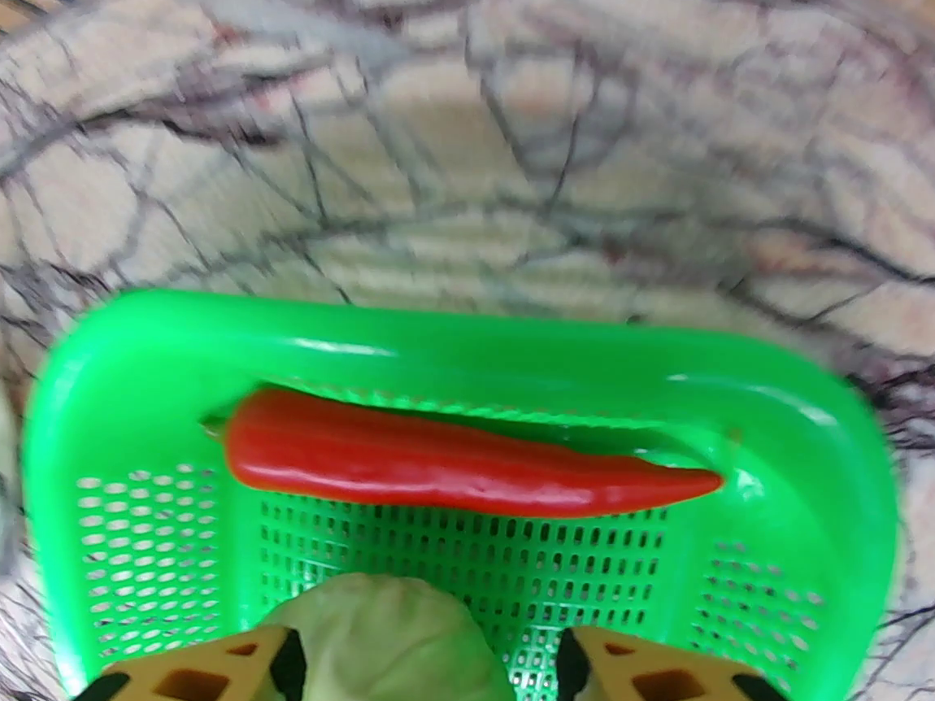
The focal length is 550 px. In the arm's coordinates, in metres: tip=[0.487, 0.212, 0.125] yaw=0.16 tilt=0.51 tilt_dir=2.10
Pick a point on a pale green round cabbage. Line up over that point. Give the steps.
Pale green round cabbage: pixel (404, 672)
Going straight down, the gripper lands at: (494, 489)
Error right in the picture ≈ -0.021 m
Error up in the picture ≈ -0.047 m
Picture right, in the arm's axes = (cos(yaw), sin(yaw)) = (cos(0.16), sin(0.16)) = (0.987, 0.159)
Picture up, in the arm's axes = (-sin(yaw), cos(yaw)) = (-0.159, 0.987)
Move = error right × picture right + error up × picture up = -0.021 × (0.987, 0.159) + (-0.047) × (-0.159, 0.987) = (-0.013, -0.050) m
Goal = tip + move = (0.487, 0.212) + (-0.013, -0.050) = (0.474, 0.162) m
Length of the move = √((-0.013)² + (-0.050)²) = 0.052 m
Lined up before moving (within 0.02 m)? 0.052 ≥ 0.02, so no
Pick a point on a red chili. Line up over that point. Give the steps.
Red chili: pixel (288, 441)
Going straight down, the gripper lands at: (494, 489)
Error right in the picture ≈ -0.071 m
Error up in the picture ≈ 0.014 m
Picture right, in the arm's axes = (cos(yaw), sin(yaw)) = (cos(0.16), sin(0.16)) = (0.987, 0.159)
Picture up, in the arm's axes = (-sin(yaw), cos(yaw)) = (-0.159, 0.987)
Move = error right × picture right + error up × picture up = -0.071 × (0.987, 0.159) + 0.014 × (-0.159, 0.987) = (-0.072, 0.003) m
Goal = tip + move = (0.487, 0.212) + (-0.072, 0.003) = (0.415, 0.215) m
Length of the move = √((-0.072)² + 0.003²) = 0.072 m
Lined up before moving (within 0.02 m)? 0.072 ≥ 0.02, so no
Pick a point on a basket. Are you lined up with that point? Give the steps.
Basket: pixel (158, 554)
Going straight down, the gripper lands at: (494, 489)
Error right in the picture ≈ -0.131 m
Error up in the picture ≈ -0.037 m
Picture right, in the arm's axes = (cos(yaw), sin(yaw)) = (cos(0.16), sin(0.16)) = (0.987, 0.159)
Picture up, in the arm's axes = (-sin(yaw), cos(yaw)) = (-0.159, 0.987)
Move = error right × picture right + error up × picture up = -0.131 × (0.987, 0.159) + (-0.037) × (-0.159, 0.987) = (-0.123, -0.057) m
Goal = tip + move = (0.487, 0.212) + (-0.123, -0.057) = (0.364, 0.155) m
Length of the move = √((-0.123)² + (-0.057)²) = 0.136 m
Lined up (within 0.02 m)? 0.136 ≥ 0.02, so no
